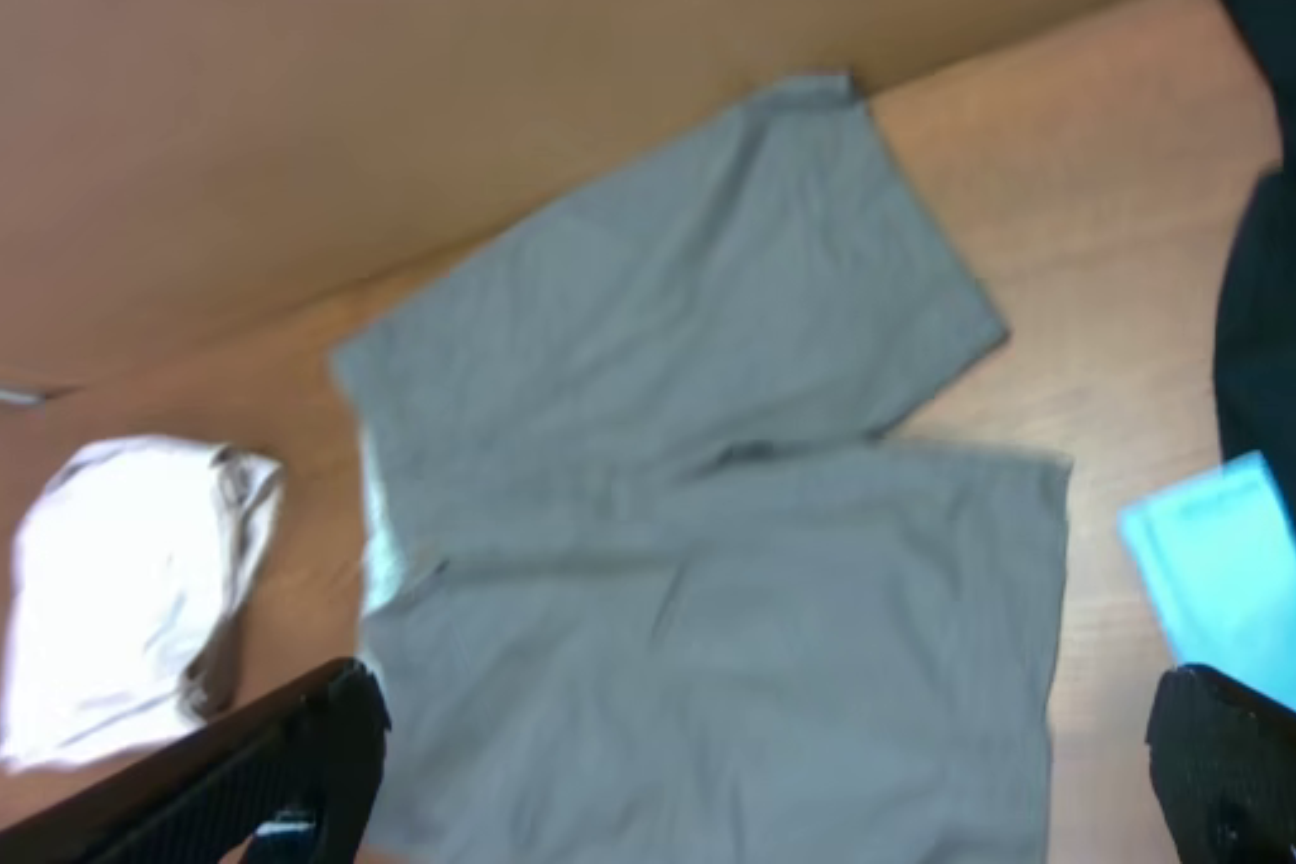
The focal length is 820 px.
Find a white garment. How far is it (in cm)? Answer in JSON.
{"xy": [147, 526], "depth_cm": 71.6}
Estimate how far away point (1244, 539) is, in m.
0.44
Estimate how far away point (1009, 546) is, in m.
0.49
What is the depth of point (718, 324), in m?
0.61
